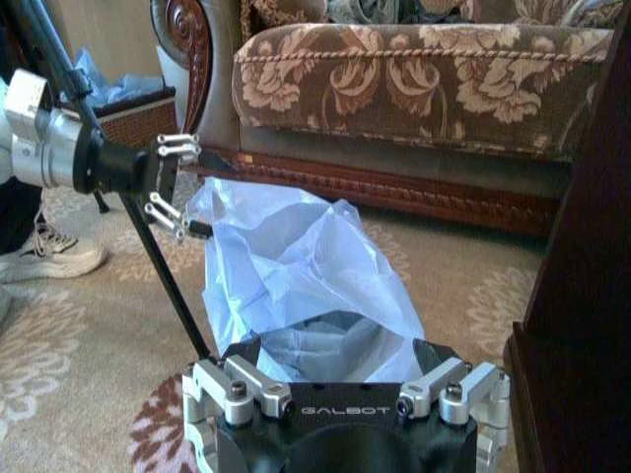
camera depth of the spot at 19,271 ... 87.8cm.
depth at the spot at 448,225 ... 108.2cm.
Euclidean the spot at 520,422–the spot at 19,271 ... 123.7cm.
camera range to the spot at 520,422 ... 55.4cm.
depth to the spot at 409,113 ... 82.4cm.
